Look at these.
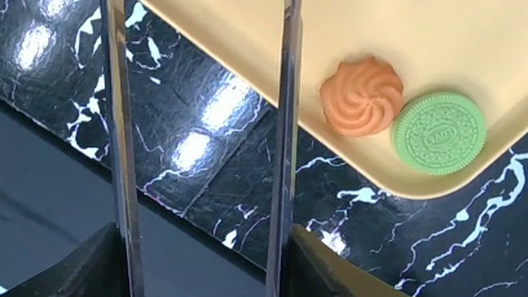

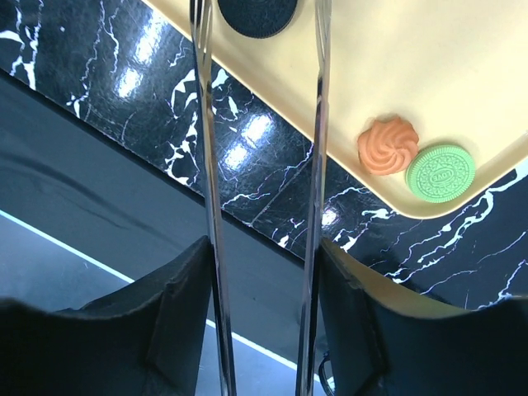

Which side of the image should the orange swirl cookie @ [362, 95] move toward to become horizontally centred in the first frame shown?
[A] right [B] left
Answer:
B
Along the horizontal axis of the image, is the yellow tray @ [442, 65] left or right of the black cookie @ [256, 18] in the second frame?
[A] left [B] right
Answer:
B
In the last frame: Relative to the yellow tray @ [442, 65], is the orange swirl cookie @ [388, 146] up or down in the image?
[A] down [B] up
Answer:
A
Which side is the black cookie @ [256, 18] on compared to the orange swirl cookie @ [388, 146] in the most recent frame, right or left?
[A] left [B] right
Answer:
A
